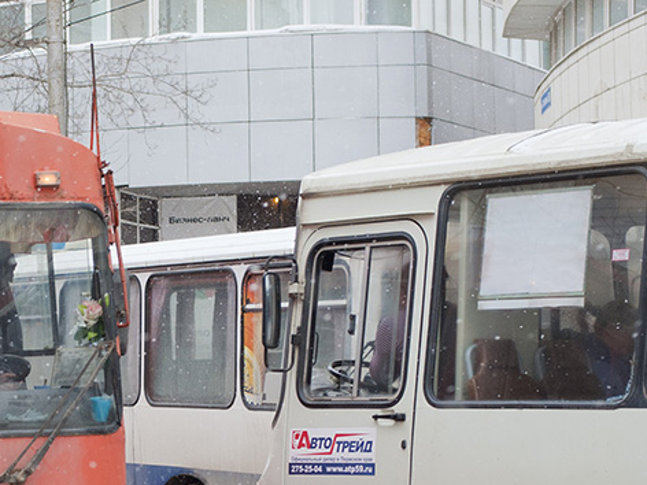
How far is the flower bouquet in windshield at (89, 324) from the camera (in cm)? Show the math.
Edge pixels: (89, 297), (89, 345)
True size ≈ 21.3 cm
Apparent size = 345 - 297 = 48 px
Focal length ≈ 1840 px
Depth = focal length · true size / apparent size = 1840 · 21.3 / 48 = 816.5 cm
